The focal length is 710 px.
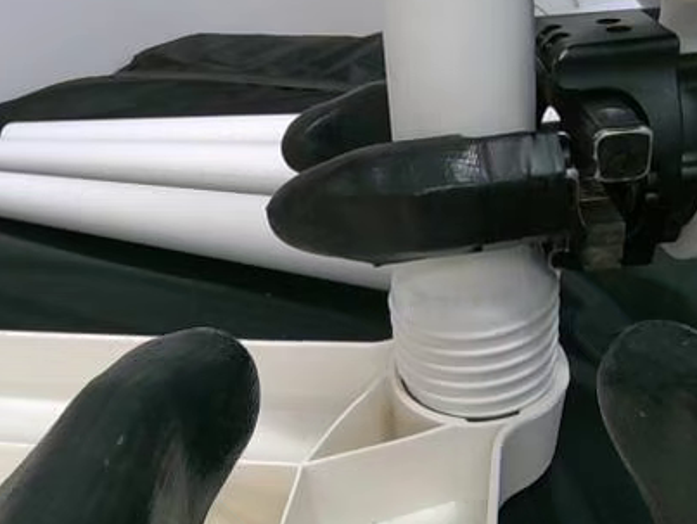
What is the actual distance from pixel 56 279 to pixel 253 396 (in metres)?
0.27

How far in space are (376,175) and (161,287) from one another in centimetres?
19.0

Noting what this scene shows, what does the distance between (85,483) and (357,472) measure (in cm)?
13.9

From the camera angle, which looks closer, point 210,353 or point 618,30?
point 210,353

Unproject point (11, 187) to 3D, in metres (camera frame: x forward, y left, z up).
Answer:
(0.416, 0.194, 0.043)

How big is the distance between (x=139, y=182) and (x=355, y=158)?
10.90 inches

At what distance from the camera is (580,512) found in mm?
179

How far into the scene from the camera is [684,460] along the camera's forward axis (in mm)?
79

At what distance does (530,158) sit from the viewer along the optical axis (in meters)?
0.16

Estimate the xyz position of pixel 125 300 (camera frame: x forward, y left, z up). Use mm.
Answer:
(314, 98, -17)

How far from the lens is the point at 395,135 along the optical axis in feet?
0.59

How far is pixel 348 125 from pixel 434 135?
0.05 m

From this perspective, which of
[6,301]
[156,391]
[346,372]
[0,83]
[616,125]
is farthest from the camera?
[0,83]

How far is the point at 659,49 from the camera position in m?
0.16

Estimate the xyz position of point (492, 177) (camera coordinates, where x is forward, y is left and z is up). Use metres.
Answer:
(0.156, -0.032, 0.019)

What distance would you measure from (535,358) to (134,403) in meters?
0.15

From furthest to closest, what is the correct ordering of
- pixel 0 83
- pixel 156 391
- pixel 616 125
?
pixel 0 83 > pixel 616 125 > pixel 156 391

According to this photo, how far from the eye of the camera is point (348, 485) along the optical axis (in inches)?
7.54

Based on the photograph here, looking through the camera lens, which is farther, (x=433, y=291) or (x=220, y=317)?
(x=220, y=317)

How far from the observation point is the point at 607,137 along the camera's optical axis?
5.98 inches

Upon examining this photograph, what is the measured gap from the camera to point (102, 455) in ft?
0.21

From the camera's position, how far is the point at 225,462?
92 mm

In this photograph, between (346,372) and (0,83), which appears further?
(0,83)
